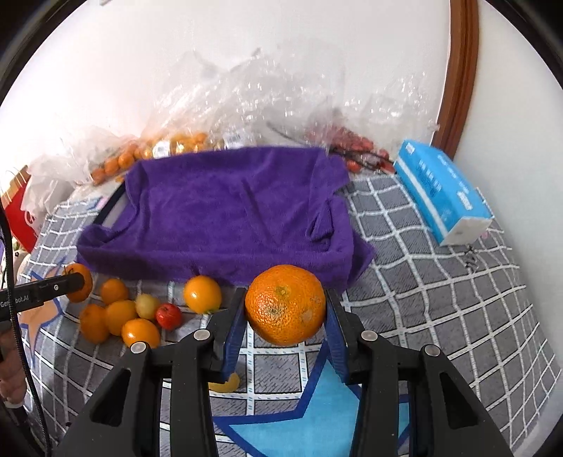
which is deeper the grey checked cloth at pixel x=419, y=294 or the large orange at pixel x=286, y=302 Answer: The grey checked cloth
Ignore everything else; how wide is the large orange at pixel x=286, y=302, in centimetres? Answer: 3.9cm
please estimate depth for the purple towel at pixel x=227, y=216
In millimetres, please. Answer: 254mm
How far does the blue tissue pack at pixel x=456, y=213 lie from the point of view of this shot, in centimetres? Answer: 18.3cm
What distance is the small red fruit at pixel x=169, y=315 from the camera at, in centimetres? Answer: 16.0cm
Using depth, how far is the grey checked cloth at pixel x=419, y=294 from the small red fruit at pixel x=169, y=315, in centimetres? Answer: 22.9cm
